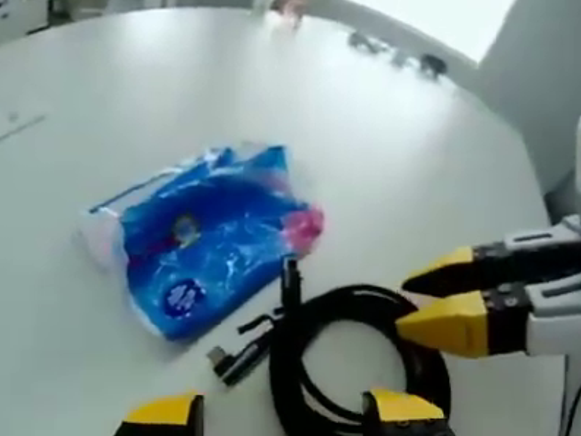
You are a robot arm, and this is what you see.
Comparing the white table near [41, 95] and point [325, 237], the more distant object is the white table near [41, 95].
The straight-line distance between point [496, 291] and the blue plastic pack near [204, 237] is 16 cm.
Between the white table near [41, 95] and point [186, 353], the distance is 36 cm.
Point [325, 237] and point [313, 18] sit about 148 cm from each other.
Of the two, the blue plastic pack near [204, 237] and point [313, 18], the farther is point [313, 18].
The camera depth at point [186, 353] is 13 cm.
Point [492, 348] is at a depth of 11 cm.
